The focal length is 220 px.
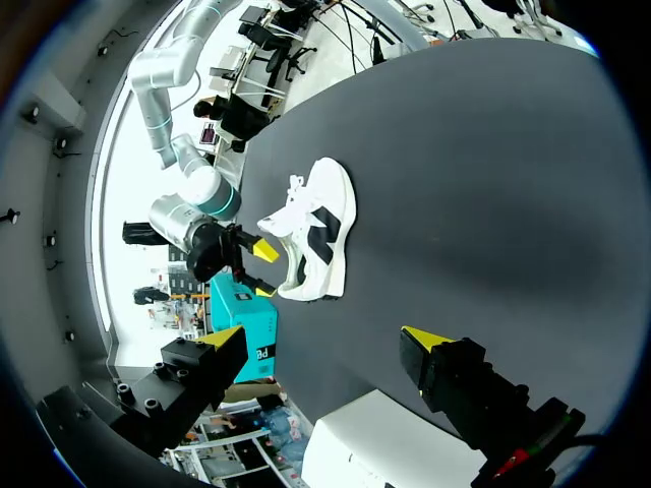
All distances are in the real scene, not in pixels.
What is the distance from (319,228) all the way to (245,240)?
133mm

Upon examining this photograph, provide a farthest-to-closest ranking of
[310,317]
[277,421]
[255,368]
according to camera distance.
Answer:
1. [277,421]
2. [255,368]
3. [310,317]

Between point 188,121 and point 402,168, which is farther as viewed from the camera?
point 188,121

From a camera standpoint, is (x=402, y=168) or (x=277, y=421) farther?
(x=277, y=421)

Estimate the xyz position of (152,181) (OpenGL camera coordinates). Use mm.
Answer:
(-2458, 976, -2240)

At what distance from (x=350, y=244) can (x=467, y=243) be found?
0.738 feet

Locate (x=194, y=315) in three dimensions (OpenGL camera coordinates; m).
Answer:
(-2.048, -1.056, -2.867)

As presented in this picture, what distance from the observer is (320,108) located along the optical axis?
1.678ft

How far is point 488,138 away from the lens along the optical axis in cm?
20.2

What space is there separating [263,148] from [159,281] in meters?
3.06

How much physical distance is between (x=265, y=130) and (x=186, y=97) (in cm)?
290.2

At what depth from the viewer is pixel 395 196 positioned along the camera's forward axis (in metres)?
0.34

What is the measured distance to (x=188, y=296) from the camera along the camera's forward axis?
8.278ft

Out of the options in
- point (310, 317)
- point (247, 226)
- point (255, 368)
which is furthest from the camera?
point (247, 226)

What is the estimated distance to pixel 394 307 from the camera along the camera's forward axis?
13.03 inches

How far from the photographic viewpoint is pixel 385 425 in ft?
0.79

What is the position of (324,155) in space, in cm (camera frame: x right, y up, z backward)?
(0.4, 23.1, -49.0)

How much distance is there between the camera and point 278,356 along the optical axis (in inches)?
26.09

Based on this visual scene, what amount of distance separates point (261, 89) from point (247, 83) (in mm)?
293

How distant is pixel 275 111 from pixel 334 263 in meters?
3.24

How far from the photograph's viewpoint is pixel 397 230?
0.33m

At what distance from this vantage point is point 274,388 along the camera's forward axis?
240.6 cm

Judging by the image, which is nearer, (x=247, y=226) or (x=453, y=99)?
(x=453, y=99)
